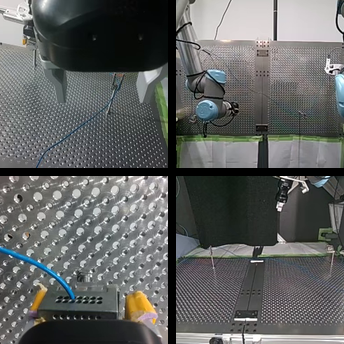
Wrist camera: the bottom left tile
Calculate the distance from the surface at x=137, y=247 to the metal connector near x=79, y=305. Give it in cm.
Straight line: 15.8 centimetres.
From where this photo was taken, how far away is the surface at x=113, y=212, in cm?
Close to 23.2 centimetres.
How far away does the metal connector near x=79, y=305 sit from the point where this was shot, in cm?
I'd estimate 11.0 centimetres.
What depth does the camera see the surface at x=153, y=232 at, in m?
It's 0.242 metres away.
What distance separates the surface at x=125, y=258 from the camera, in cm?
About 25.3 centimetres from the camera.
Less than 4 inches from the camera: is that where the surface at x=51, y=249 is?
no
